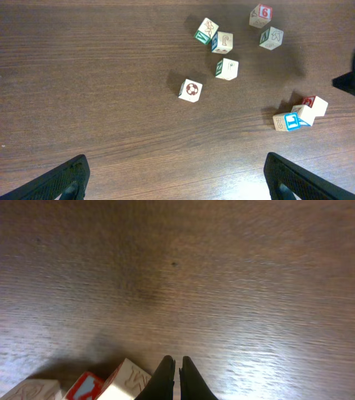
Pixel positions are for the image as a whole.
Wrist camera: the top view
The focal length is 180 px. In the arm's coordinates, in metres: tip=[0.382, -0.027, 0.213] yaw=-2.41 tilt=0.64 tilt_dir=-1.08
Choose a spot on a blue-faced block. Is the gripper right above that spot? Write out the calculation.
Blue-faced block: at (291, 120)
Spot straight below the gripper: (154, 139)
Error right in the picture ≈ 0.251 m
Error up in the picture ≈ 0.035 m
Picture right, in the arm's axes = (cos(yaw), sin(yaw)) = (cos(-2.41), sin(-2.41)) = (-0.744, -0.668)
Picture up, in the arm's axes = (-sin(yaw), cos(yaw)) = (0.668, -0.744)
Move = error right × picture right + error up × picture up = 0.251 × (-0.744, -0.668) + 0.035 × (0.668, -0.744) = (-0.163, -0.194) m
Goal = tip + move = (0.382, -0.027) + (-0.163, -0.194) = (0.219, -0.221) m
Distance to move = √((-0.163)² + (-0.194)²) = 0.253 m
Lined up (within 0.02 m)? 0.253 ≥ 0.02, so no
